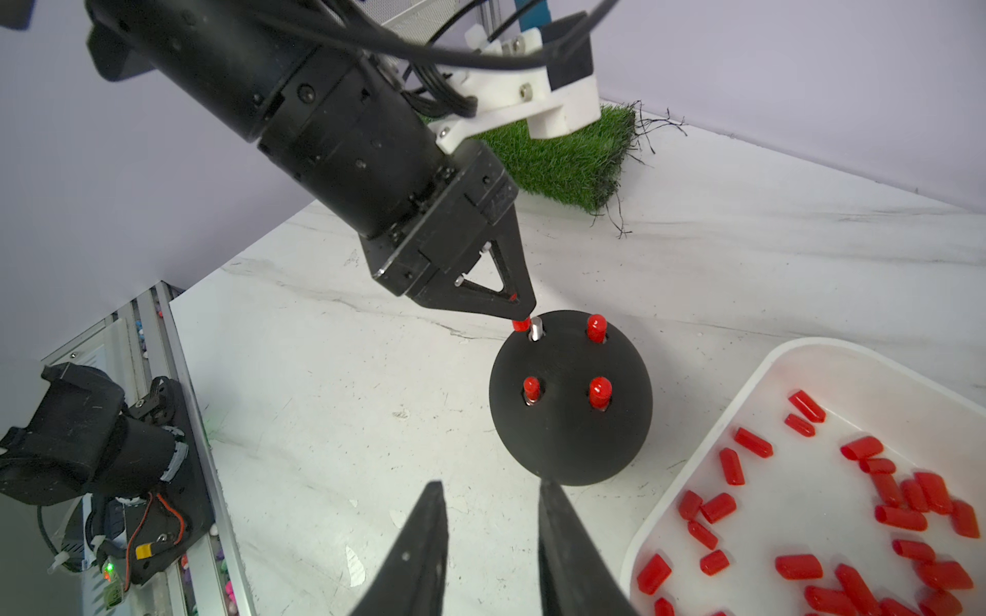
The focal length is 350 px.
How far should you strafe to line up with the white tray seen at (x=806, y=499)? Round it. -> 9 inches right.
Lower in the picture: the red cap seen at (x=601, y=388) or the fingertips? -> The fingertips.
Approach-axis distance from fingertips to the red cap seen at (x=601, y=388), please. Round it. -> 4 inches.
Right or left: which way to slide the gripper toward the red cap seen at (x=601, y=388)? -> Right.
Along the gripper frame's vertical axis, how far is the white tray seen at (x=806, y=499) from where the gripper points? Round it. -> 6 inches down.
